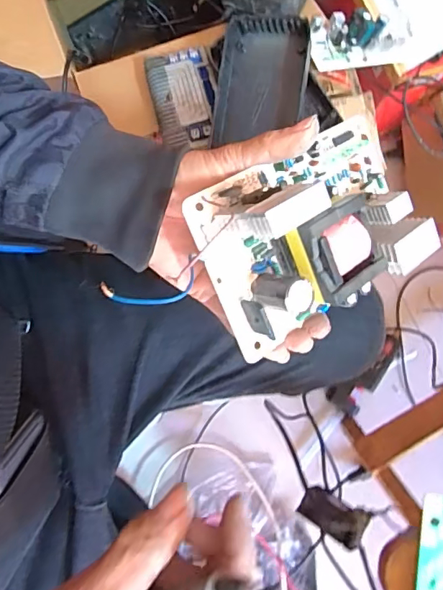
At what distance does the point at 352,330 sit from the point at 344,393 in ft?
1.47

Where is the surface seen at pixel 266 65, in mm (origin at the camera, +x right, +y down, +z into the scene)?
(58, -301, 571)

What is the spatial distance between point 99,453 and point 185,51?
48.4 centimetres

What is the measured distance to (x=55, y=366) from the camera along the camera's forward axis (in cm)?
46.0

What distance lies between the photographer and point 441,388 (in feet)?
2.80

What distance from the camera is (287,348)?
324 millimetres

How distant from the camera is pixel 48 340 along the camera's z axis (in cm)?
45.5

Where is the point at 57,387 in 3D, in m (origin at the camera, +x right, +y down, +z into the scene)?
(-0.146, 0.072, 0.464)

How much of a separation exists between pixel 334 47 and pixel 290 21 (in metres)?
0.12

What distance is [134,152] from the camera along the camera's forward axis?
12.57 inches

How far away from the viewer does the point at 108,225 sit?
1.069ft

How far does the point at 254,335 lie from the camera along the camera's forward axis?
312mm

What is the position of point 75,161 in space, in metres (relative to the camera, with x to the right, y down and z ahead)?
(-0.096, -0.093, 0.309)

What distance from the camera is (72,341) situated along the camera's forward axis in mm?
459

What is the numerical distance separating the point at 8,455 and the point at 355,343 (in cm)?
29.2

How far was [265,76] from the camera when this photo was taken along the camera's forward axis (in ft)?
1.90
